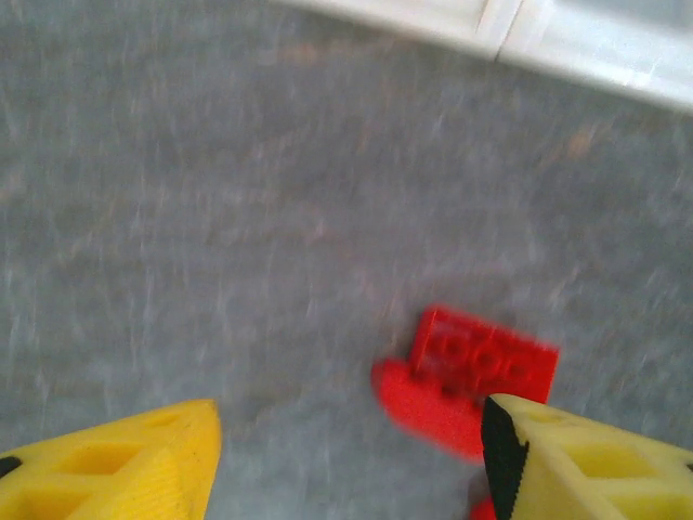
Query: Find the real distance, not the image one, between the spot at <648, 29> and the spot at <148, 70>.
Result: about 251 mm
Query: Range to the spot at <148, 70>?
Result: about 227 mm
Query: Need depth of the spot at <63, 211> from the camera.
Result: about 213 mm
Query: Looking at this photo, what's the depth of the spot at <648, 29>?
Result: about 201 mm
Query: how far away is the spot at <341, 18> from the camera in this shot
Result: about 240 mm
Query: Guess how far the spot at <126, 158> is from the lens.
Result: about 219 mm
